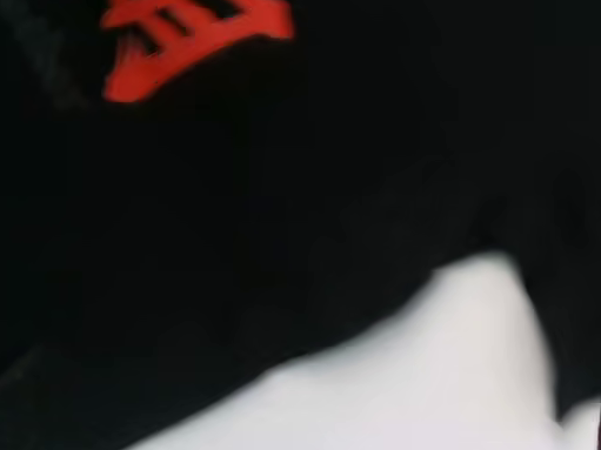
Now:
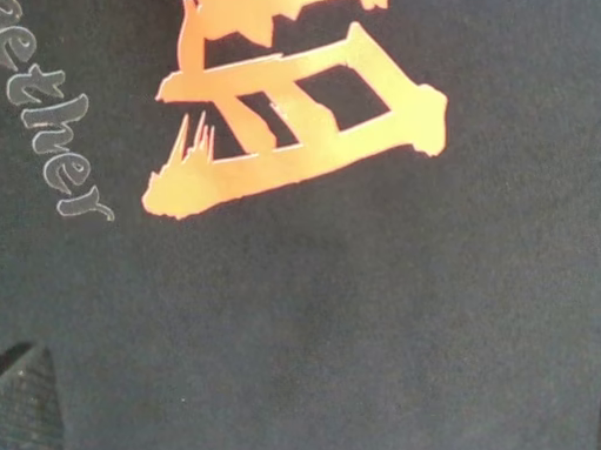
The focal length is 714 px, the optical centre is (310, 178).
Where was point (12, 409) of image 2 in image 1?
on the gripper
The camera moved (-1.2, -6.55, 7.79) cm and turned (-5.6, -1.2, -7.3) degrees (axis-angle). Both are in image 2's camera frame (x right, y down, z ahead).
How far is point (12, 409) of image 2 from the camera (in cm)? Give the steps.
Match in image 1: it moves with the camera, so can't triangulate
Depth ≈ 10.0 cm
